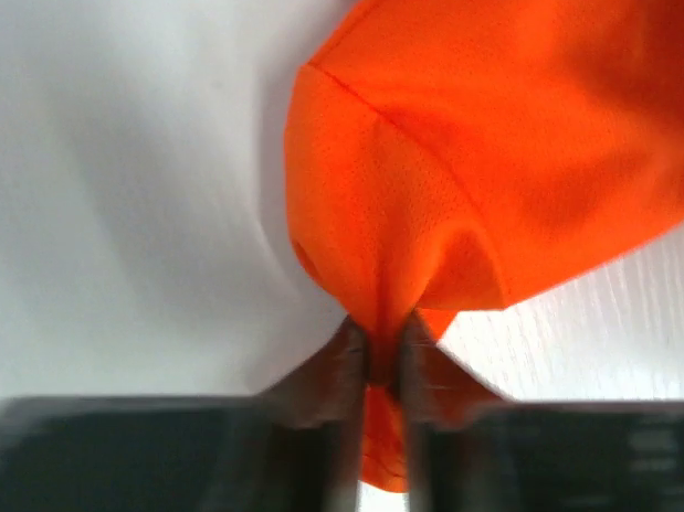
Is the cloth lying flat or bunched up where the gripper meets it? It is bunched up between the gripper's fingers.
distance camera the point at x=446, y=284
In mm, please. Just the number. 134
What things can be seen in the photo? Orange fabric, dark gripper fingers, a whitish surface
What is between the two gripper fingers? Part of the orange cloth
